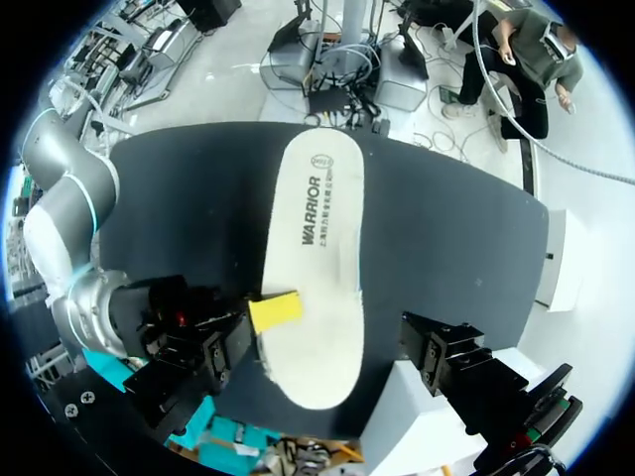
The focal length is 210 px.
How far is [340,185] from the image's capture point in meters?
0.153

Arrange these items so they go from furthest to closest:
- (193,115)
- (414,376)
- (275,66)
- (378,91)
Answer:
(193,115) > (378,91) > (275,66) > (414,376)

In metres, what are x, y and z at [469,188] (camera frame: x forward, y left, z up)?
(0.299, -0.260, 0.098)

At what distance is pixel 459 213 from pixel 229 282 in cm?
40.8

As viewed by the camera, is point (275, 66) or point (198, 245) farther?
point (275, 66)

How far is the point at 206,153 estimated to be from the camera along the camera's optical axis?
0.303m

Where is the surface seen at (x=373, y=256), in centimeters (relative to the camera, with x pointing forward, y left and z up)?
(31.4, -7.6, -1.9)

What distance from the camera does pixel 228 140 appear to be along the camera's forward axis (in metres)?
0.301

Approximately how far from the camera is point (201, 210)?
1.027 ft

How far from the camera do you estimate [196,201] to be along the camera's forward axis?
31.2cm

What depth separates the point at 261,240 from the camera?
0.315 m

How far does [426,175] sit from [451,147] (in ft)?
3.385

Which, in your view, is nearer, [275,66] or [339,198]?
[339,198]

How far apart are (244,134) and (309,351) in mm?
330

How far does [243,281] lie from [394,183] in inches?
11.24

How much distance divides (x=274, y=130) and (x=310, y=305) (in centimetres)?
28.0

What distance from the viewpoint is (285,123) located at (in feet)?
0.974

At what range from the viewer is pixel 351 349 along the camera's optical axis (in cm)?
15.7

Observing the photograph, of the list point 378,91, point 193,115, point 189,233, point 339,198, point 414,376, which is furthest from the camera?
point 193,115

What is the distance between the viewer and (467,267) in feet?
1.023

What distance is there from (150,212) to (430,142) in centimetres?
129.0

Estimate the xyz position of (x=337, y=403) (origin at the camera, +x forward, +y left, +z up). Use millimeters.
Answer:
(154, -13, -148)

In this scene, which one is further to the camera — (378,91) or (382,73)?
(378,91)
